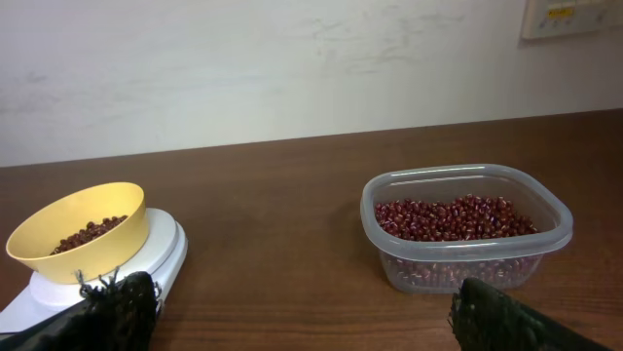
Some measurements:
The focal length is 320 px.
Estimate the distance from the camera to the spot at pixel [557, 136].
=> 20.2 inches.
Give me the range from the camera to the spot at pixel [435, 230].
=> 11.9 inches.
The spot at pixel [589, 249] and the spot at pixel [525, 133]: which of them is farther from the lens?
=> The spot at pixel [525, 133].
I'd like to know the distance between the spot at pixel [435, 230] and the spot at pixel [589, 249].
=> 6.1 inches.
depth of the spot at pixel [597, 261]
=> 11.5 inches.
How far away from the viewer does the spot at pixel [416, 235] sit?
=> 11.7 inches.
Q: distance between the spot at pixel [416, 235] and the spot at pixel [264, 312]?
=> 6.2 inches.
